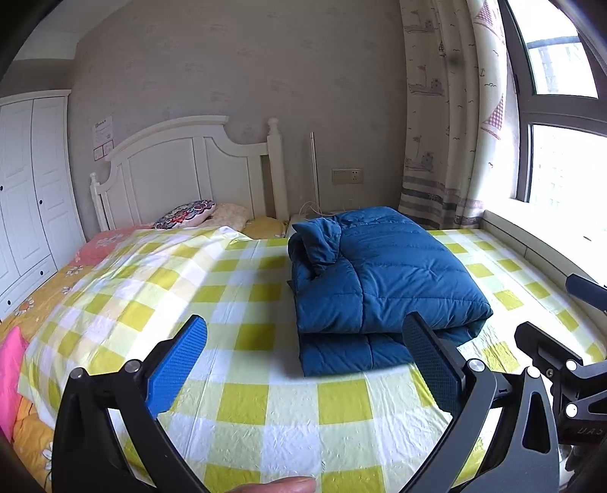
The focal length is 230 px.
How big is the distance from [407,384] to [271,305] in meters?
0.246

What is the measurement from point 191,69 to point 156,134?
1.506 ft

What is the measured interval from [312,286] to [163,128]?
141.8cm

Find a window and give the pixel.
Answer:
(562, 133)

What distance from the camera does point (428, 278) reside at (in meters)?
0.243

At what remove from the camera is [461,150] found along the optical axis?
2.087 ft

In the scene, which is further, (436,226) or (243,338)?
(436,226)

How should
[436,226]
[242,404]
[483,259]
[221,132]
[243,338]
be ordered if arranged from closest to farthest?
[242,404], [243,338], [483,259], [436,226], [221,132]

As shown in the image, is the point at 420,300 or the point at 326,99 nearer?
the point at 420,300

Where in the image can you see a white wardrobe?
[30, 190]

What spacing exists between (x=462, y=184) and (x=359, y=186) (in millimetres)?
717

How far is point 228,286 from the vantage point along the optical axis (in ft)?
1.456

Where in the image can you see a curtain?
(448, 114)

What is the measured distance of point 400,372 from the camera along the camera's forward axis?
0.239 m

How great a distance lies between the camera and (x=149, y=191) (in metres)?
1.259

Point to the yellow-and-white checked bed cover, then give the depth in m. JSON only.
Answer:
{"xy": [266, 398], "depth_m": 0.225}

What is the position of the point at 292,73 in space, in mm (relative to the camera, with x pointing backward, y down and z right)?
(-1002, -972, -70)

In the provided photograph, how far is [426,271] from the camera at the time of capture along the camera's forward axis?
10.04 inches

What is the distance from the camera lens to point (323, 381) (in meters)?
0.243

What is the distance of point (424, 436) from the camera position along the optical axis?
15.7 centimetres

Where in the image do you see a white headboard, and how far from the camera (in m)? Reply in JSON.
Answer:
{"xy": [190, 171], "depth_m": 1.209}

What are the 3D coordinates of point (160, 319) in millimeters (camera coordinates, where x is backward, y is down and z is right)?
(-332, 115, -246)
